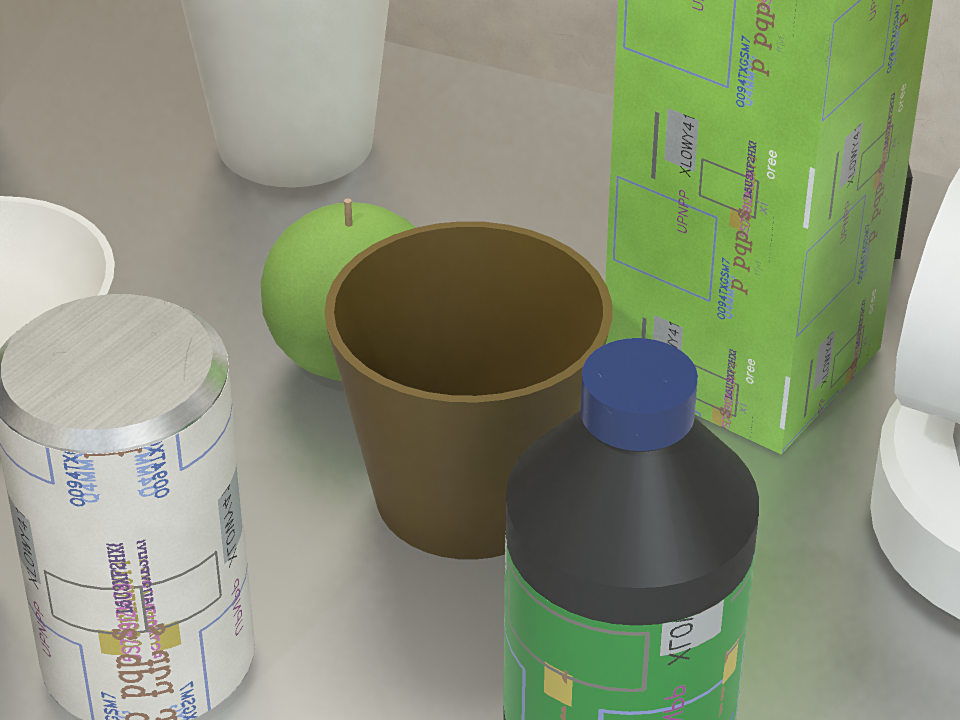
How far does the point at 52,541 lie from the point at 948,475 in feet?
0.922

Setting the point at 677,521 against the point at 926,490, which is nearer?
the point at 677,521

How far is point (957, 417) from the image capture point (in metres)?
0.686

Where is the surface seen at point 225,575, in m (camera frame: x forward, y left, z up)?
(0.650, 0.074, -0.063)

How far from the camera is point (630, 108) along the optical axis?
72.3 centimetres

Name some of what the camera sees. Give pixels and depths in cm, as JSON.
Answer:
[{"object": "can", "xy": [127, 507], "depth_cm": 61.0}]

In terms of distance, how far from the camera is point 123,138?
913mm

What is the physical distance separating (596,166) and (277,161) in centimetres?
12.8

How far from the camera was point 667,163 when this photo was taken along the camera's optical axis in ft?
2.384

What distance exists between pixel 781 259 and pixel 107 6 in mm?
398

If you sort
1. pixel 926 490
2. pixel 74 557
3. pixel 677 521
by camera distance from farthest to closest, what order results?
pixel 926 490 → pixel 74 557 → pixel 677 521

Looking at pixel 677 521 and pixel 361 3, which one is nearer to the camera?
pixel 677 521

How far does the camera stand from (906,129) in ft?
2.439

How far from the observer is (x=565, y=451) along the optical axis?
0.593 m

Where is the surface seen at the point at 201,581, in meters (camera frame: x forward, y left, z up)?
(0.641, 0.080, -0.063)

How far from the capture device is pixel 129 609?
63.5cm

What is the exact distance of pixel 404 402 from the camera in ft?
2.213

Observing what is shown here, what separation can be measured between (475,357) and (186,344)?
15.8cm
